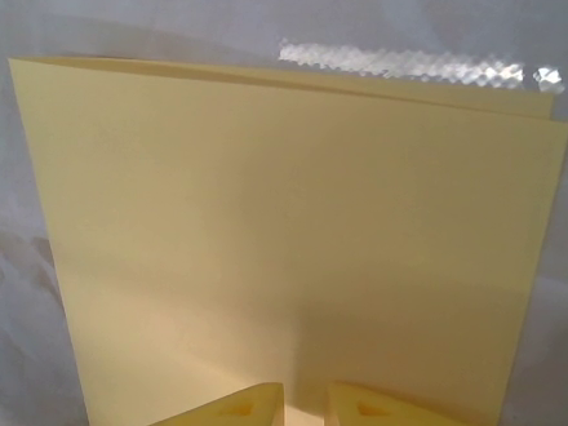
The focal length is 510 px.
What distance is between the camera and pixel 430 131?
6.4 centimetres

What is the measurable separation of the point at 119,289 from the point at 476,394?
0.245 ft

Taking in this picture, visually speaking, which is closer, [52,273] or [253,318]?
[253,318]

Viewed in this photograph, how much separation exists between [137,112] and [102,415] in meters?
0.087

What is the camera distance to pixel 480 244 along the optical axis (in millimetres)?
66

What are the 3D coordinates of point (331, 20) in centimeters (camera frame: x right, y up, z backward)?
(0.7, 2.7, -7.0)

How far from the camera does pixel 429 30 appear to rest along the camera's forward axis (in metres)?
0.063

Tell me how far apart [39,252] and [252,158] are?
77mm

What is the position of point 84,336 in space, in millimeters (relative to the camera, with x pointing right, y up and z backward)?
(-49, -30, -127)

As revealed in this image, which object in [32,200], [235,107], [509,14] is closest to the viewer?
[509,14]

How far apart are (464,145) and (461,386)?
3.6 cm

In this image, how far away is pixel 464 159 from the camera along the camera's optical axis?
64 mm

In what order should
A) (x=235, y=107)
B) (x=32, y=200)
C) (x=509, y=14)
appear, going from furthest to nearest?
1. (x=32, y=200)
2. (x=235, y=107)
3. (x=509, y=14)

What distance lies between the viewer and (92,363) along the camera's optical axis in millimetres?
129

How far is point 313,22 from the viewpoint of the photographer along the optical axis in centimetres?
7.1

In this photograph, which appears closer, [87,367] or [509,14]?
[509,14]

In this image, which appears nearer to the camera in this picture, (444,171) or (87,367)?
(444,171)

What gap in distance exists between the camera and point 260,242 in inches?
3.33

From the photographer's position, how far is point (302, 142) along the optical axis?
0.242 ft

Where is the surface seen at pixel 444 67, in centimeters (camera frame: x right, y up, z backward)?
(2.0, 1.8, -6.4)

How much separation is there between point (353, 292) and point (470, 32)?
0.132 feet

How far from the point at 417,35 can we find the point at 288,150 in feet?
0.079

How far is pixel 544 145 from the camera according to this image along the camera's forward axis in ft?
0.195
